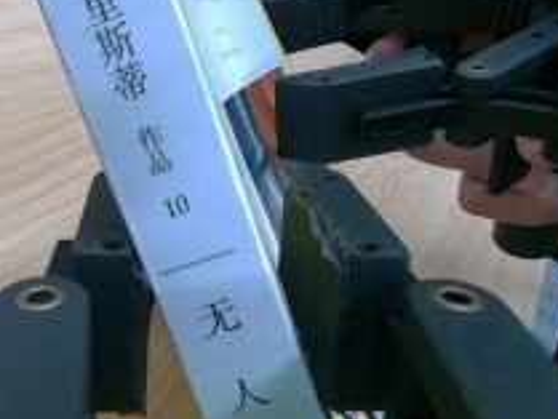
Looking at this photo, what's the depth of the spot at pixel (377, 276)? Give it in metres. approximately 0.081m
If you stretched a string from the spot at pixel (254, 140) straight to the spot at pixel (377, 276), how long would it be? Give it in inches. approximately 1.7in
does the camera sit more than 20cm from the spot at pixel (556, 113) nope
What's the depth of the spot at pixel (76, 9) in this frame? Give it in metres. approximately 0.073m
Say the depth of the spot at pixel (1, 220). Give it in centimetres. approximately 20.8cm
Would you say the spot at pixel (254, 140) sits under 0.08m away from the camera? nope
